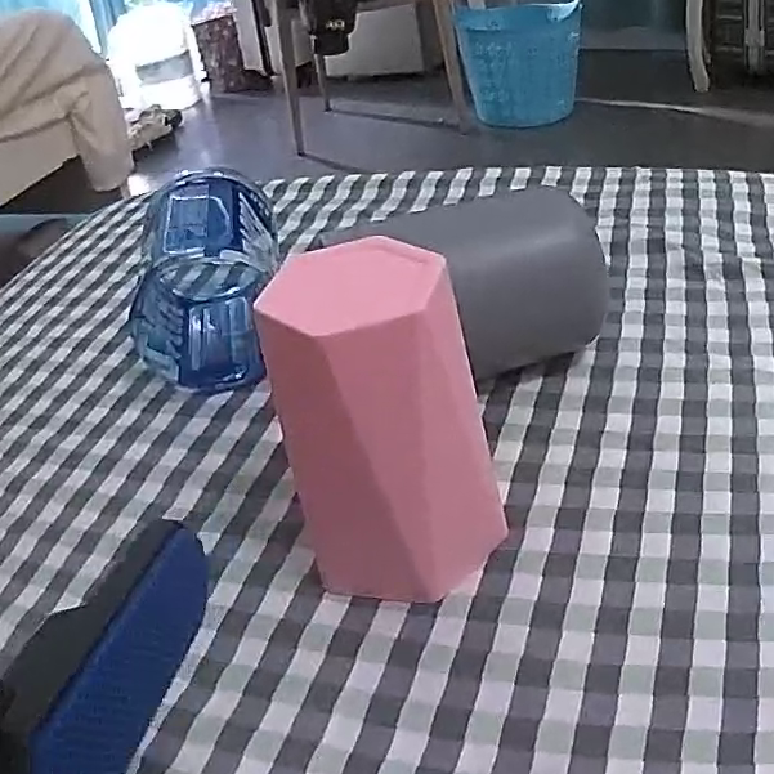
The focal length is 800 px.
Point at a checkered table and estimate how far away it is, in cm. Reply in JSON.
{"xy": [756, 481], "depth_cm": 25.8}
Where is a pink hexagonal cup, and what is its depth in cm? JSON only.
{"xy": [389, 435], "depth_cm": 20.3}
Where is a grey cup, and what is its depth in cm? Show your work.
Position in the image: (511, 281)
Endpoints: (451, 203), (501, 378)
Span in the image = √((501 - 451)² + (378 - 203)²) = 182 px
Actual span ≈ 7.0 cm
Distance from the camera = focal length × actual span / span in the image = 800 × 7.0 / 182 = 30.8 cm
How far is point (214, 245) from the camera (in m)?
0.309
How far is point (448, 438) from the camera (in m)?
0.215
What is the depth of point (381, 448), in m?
0.203
